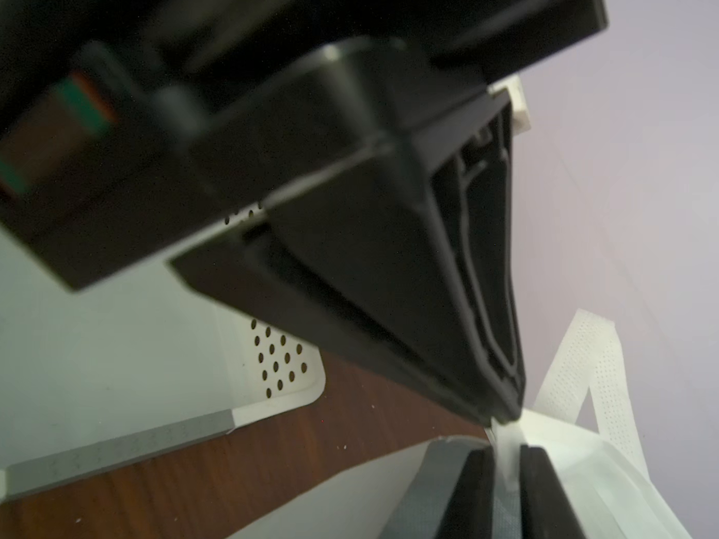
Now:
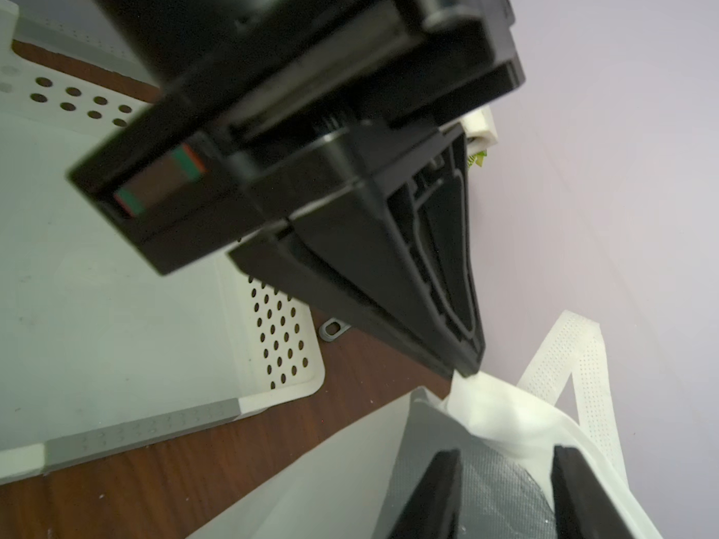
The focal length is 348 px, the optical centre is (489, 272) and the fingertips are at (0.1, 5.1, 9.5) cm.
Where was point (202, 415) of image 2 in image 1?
[191, 430]
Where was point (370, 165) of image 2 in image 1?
[405, 117]
